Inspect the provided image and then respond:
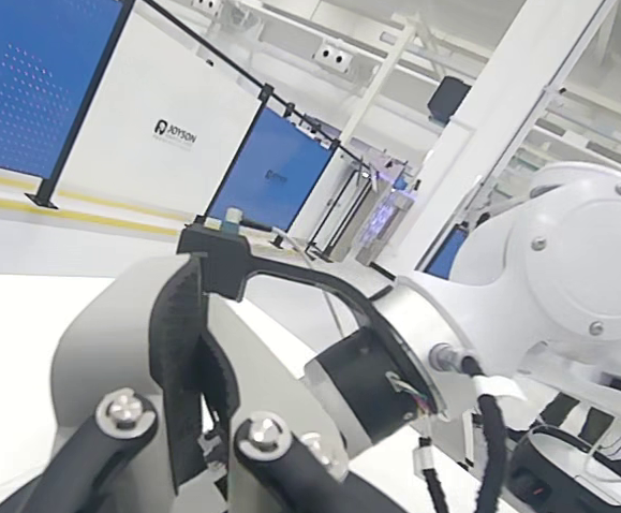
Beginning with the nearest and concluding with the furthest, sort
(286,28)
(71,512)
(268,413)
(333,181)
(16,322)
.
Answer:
(71,512) → (268,413) → (16,322) → (333,181) → (286,28)

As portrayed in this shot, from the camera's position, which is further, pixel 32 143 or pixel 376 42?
pixel 376 42

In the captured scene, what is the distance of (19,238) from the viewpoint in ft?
6.459

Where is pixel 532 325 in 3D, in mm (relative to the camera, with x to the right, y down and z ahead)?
(98, 32, 253)

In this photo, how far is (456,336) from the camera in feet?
0.851

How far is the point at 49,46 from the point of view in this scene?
6.739 ft

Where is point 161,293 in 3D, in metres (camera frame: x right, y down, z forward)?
(-0.031, 0.008, 0.106)

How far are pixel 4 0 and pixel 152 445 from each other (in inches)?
90.67

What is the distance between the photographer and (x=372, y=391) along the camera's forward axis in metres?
0.257

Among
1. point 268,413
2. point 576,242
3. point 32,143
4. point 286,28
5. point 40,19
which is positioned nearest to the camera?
point 268,413

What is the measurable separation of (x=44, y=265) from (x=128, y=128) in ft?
3.563

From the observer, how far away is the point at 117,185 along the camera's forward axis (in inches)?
110.76

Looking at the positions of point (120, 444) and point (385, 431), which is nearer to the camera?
point (120, 444)

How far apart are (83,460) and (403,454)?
25.11 inches

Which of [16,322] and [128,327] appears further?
[16,322]

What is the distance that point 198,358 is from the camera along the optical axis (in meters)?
0.116

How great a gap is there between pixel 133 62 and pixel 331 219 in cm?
290.0

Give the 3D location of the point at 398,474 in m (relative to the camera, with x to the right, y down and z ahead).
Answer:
(0.100, 0.247, 0.595)

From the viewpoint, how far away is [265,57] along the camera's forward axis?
5.518 m

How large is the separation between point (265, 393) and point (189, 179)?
332.9 cm

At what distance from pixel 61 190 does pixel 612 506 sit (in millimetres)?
2906

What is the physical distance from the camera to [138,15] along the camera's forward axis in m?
2.407

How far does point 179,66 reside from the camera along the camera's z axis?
2.771m
